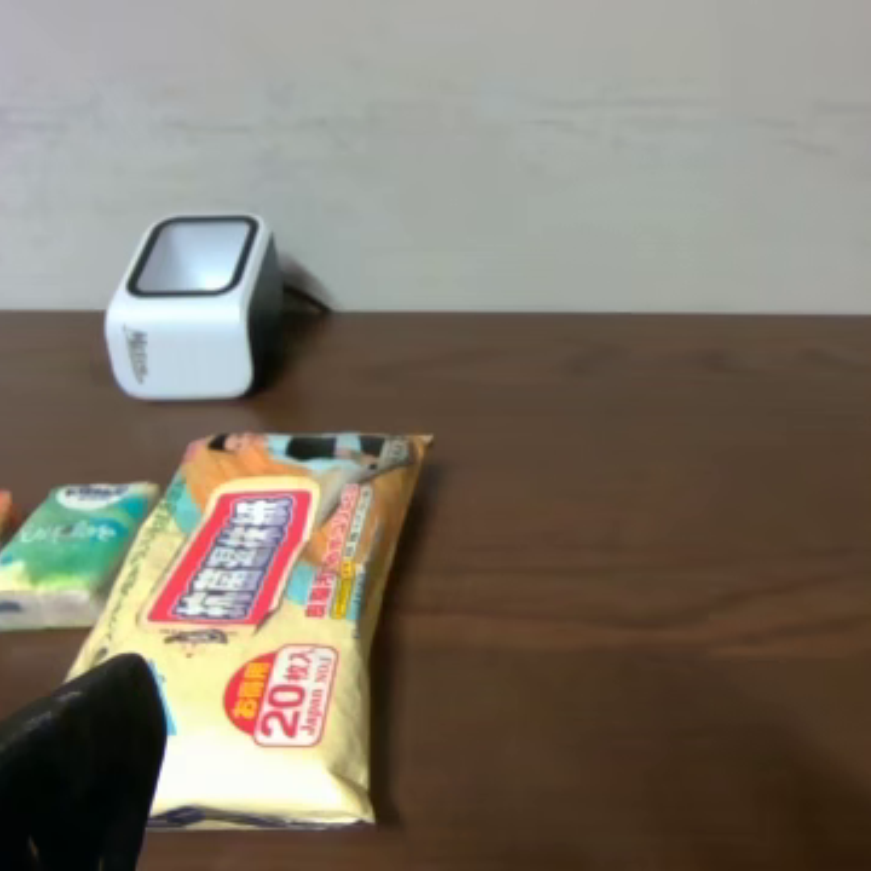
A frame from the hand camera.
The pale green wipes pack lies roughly 30 centimetres from the fingertips.
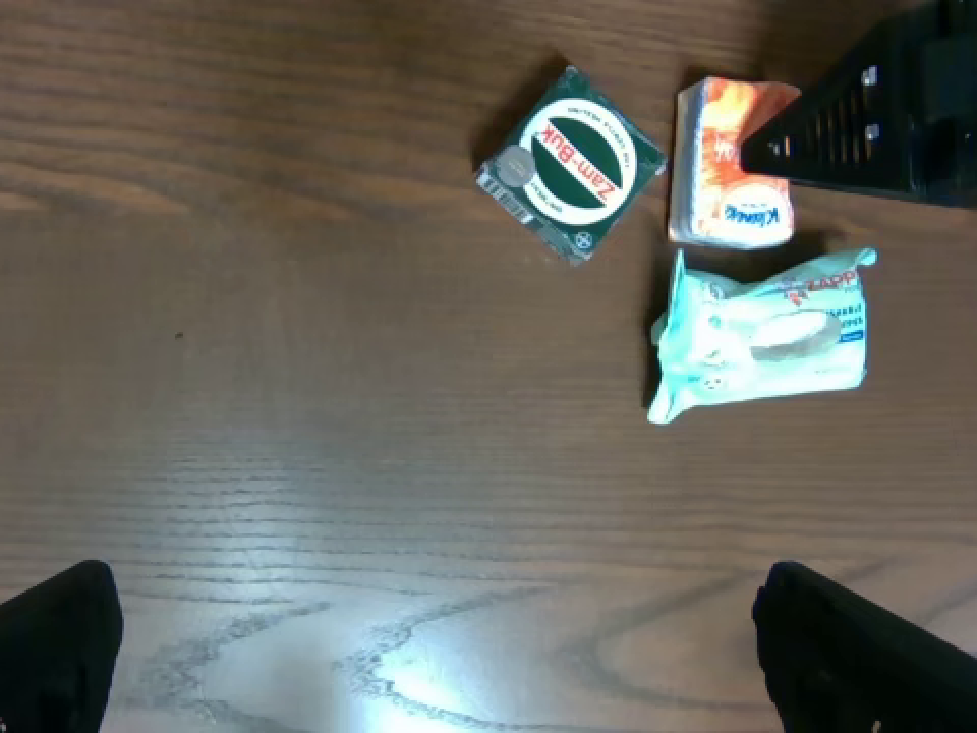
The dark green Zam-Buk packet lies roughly 24 centimetres from the fingertips.
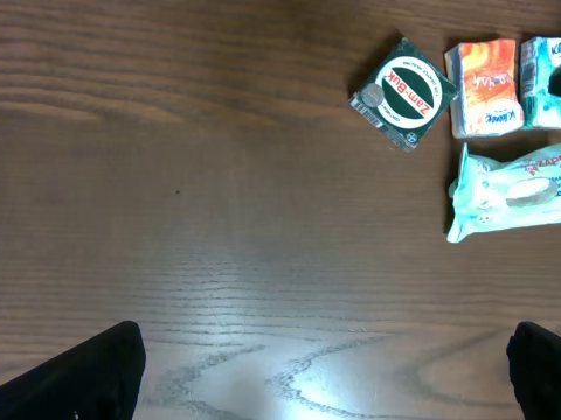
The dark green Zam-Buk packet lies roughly 24 centimetres from the fingertips.
